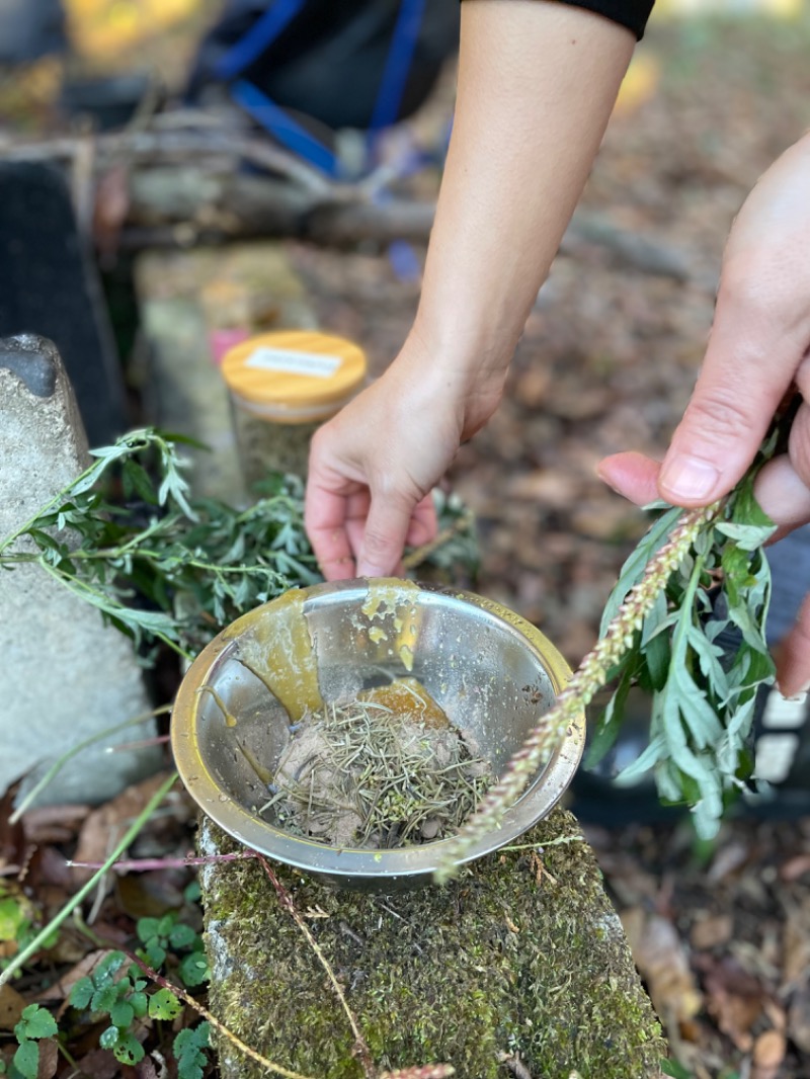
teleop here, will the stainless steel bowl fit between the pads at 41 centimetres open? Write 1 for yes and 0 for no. 1
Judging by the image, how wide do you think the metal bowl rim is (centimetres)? 15.0 centimetres
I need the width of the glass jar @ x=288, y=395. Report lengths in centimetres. 8.7 centimetres
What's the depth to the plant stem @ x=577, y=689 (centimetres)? 50.4 centimetres
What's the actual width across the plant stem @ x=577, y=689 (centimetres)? 0.9 centimetres
